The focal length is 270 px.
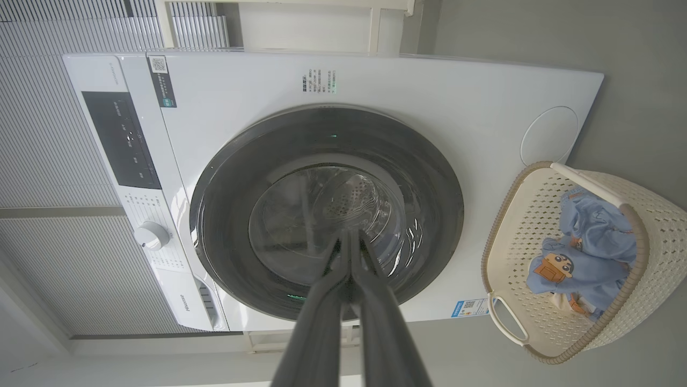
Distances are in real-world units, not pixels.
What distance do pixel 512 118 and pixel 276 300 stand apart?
1.854 feet

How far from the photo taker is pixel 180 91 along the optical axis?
0.367m

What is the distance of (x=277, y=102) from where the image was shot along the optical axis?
1.273 ft

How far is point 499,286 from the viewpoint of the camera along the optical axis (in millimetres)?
546

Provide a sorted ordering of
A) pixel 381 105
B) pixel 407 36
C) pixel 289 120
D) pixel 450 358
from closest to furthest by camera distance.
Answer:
1. pixel 289 120
2. pixel 381 105
3. pixel 450 358
4. pixel 407 36

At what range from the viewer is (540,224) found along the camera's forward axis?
20.15 inches

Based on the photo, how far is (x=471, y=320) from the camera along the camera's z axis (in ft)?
2.816

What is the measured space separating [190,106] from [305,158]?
0.587 ft

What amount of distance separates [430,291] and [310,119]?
1.592 feet

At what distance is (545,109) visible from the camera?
0.429 meters

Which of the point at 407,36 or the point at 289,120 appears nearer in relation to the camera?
the point at 289,120

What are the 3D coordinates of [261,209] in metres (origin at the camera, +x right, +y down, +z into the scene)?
(-0.147, -0.009, 0.483)

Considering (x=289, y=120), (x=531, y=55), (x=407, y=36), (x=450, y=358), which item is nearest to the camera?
(x=289, y=120)

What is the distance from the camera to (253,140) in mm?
362

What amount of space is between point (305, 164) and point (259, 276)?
10.48 inches

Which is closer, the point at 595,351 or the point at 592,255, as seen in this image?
the point at 592,255

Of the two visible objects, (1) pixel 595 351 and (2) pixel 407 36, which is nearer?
(1) pixel 595 351

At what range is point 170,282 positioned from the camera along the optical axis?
559 mm

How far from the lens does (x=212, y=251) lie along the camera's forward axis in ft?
1.539

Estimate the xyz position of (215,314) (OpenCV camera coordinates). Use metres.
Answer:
(-0.297, 0.234, 0.619)

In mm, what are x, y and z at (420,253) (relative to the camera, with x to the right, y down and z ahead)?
(157, 79, 529)

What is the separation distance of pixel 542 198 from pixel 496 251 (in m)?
0.136

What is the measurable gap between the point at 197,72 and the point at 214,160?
0.394 feet
